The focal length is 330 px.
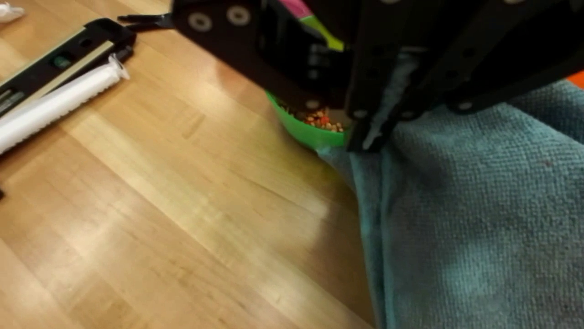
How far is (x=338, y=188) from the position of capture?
0.732 ft

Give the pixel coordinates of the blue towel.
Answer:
(483, 219)
